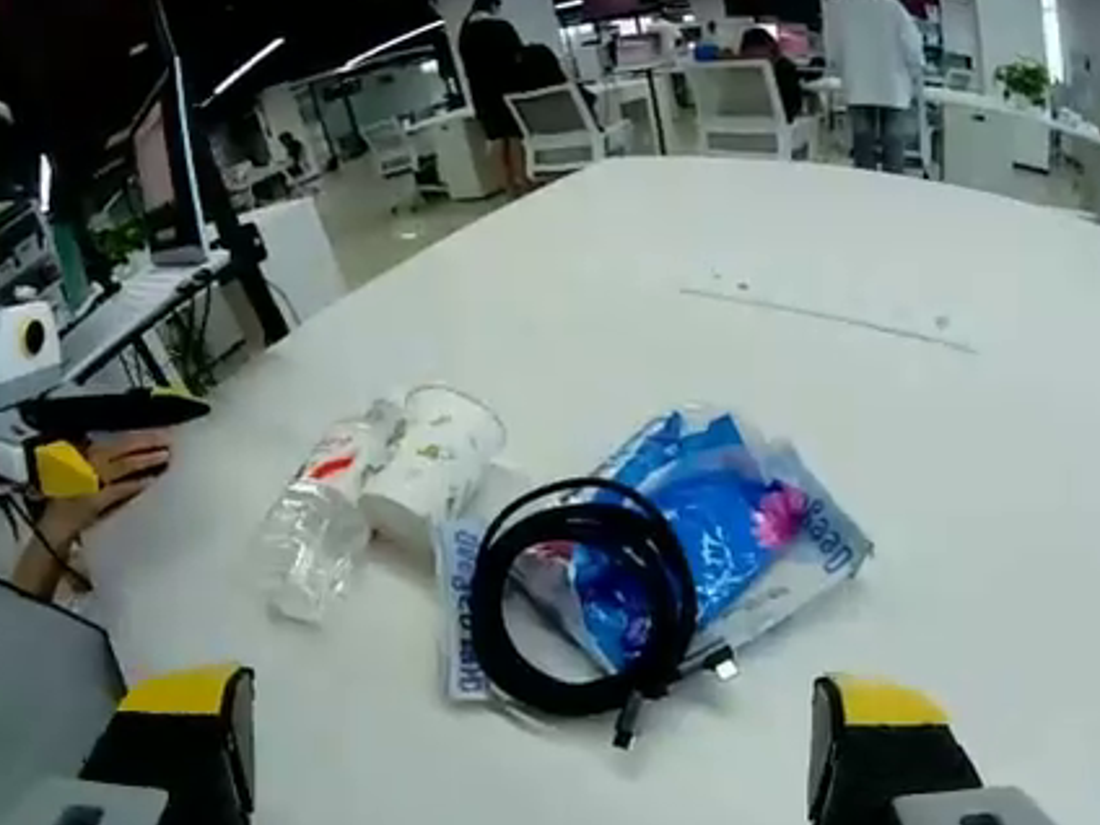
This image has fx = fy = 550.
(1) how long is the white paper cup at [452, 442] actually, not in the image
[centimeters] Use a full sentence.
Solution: Measured end to end, the white paper cup at [452, 442] is approximately 10 cm.
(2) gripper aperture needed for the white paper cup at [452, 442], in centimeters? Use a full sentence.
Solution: Edge to edge, the white paper cup at [452, 442] spans 5 cm.
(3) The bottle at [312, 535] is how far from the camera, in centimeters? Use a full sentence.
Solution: The bottle at [312, 535] has a depth from the camera of 29 cm.
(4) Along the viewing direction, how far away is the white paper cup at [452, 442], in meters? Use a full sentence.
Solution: The estimated depth of the white paper cup at [452, 442] from the camera is 0.31 m.
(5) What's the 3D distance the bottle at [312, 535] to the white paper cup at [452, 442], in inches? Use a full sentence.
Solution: The Euclidean distance from the bottle at [312, 535] to the white paper cup at [452, 442] measures 4 in.
